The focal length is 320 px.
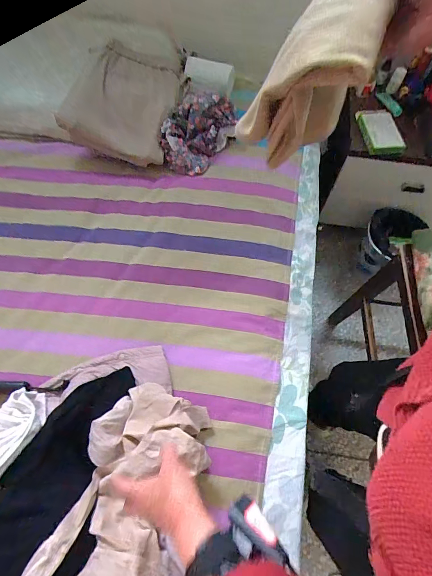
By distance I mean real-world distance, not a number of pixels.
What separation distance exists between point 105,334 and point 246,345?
11.94 inches

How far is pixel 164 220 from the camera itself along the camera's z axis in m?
0.797

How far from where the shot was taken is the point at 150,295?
72.8 cm

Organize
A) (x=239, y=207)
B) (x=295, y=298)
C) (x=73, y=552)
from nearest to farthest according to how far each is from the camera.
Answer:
(x=73, y=552) → (x=295, y=298) → (x=239, y=207)

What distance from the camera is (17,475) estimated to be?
48.2cm

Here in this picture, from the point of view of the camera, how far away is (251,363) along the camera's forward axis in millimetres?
653

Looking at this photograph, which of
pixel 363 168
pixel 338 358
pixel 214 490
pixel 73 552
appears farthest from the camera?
pixel 338 358

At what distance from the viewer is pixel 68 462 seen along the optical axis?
0.521 m

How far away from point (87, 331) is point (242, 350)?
33.7cm

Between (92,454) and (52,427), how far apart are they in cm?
9.2

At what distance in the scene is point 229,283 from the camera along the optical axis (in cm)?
73.0

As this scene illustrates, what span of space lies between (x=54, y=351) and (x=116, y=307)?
0.512 feet

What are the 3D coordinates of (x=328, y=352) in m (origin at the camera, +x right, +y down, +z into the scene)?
(0.413, 0.239, 1.190)

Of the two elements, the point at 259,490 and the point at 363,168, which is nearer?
the point at 259,490

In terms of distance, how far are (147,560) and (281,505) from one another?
0.241 metres

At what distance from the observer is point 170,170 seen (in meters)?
0.861

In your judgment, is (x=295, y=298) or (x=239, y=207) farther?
(x=239, y=207)

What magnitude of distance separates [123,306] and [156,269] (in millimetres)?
114

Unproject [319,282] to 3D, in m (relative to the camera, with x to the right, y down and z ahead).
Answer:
(0.418, -0.024, 1.309)

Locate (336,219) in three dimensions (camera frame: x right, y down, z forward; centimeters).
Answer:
(47.1, -26.7, 126.8)

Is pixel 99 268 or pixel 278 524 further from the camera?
pixel 99 268

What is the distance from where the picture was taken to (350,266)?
1.223 m

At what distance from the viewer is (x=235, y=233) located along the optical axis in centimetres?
78.0
